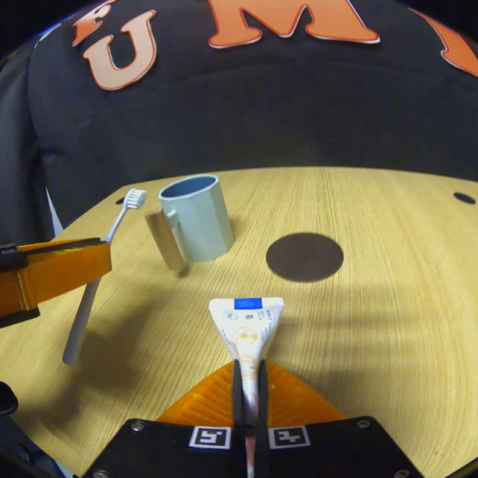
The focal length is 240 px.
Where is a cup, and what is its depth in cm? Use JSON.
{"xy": [196, 217], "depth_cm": 26.2}
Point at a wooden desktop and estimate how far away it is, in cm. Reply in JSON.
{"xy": [437, 299], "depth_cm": 19.2}
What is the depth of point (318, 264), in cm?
26.7
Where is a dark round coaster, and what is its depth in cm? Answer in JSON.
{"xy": [304, 257], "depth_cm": 27.9}
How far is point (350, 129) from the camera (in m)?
0.41
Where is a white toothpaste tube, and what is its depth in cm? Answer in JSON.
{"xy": [247, 325], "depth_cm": 14.9}
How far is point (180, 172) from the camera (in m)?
0.63
